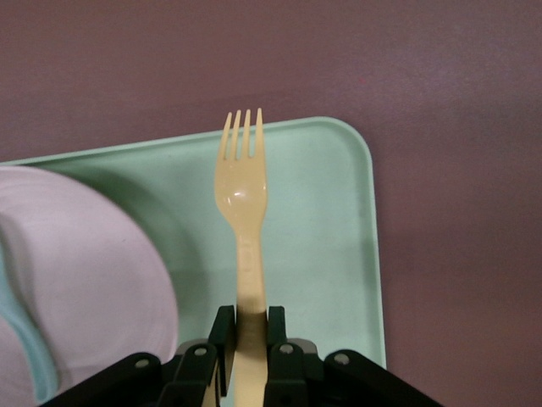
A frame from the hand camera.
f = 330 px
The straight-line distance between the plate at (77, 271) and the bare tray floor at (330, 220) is 0.186 metres.
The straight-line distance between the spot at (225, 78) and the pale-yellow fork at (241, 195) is 0.097 metres.
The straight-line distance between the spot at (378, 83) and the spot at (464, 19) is 0.063 metres.
